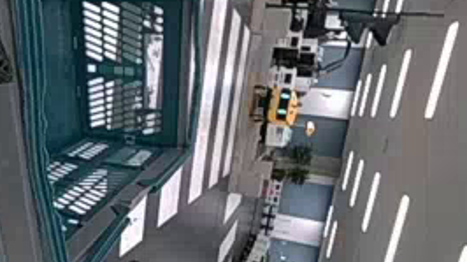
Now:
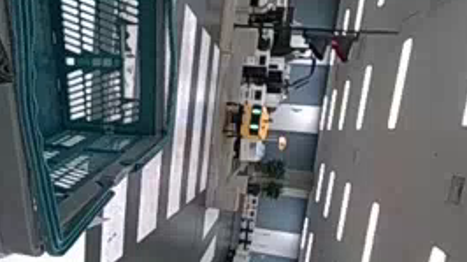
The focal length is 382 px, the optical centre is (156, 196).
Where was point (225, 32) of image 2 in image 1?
[257, 12]
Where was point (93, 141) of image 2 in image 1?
[112, 154]
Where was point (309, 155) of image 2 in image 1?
[338, 142]
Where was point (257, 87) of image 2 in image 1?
[287, 70]
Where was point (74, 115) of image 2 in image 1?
[94, 122]
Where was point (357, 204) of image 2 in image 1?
[385, 196]
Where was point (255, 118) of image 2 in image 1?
[283, 103]
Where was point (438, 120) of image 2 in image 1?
out of view
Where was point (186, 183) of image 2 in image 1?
[210, 168]
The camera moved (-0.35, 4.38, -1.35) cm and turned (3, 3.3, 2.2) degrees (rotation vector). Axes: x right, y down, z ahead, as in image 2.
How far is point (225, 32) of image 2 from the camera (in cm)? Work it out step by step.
Match in image 1: (257, 12)
Lens distortion: small
With the camera's turn undone = (257, 12) rotated by (-3, -3.3, -2.2) degrees = (225, 35)
Parallax in y = 35 - 32 = 3 px, too small to triangulate
Depth: about 583.6 cm
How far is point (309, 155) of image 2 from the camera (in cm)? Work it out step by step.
Match in image 1: (338, 142)
Lens distortion: small
With the camera's turn undone = (338, 142) rotated by (-3, -3.3, -2.2) degrees = (309, 157)
Parallax in y = 157 - 155 = 2 px, too small to triangulate
Depth: about 1284.2 cm
